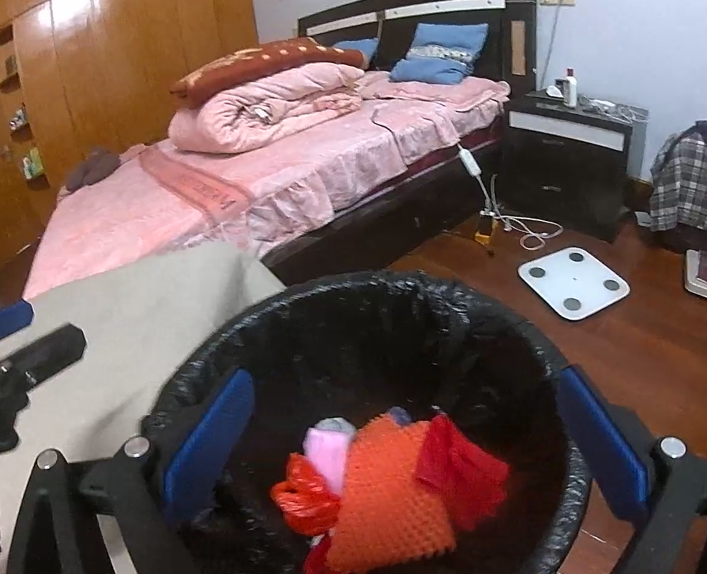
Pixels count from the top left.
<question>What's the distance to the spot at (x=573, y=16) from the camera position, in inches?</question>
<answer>The camera is 40.0 in from the spot at (x=573, y=16).</answer>
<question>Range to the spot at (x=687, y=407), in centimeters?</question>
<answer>That's 57.7 cm.</answer>
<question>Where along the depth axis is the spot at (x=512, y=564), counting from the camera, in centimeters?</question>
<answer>The spot at (x=512, y=564) sits about 15.1 cm away.</answer>
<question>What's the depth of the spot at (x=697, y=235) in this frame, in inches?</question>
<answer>It's about 34.3 in away.</answer>
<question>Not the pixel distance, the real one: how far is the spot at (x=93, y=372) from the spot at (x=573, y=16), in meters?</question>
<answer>Roughly 1.823 m.</answer>
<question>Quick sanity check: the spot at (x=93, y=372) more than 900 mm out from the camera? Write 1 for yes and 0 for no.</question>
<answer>0</answer>
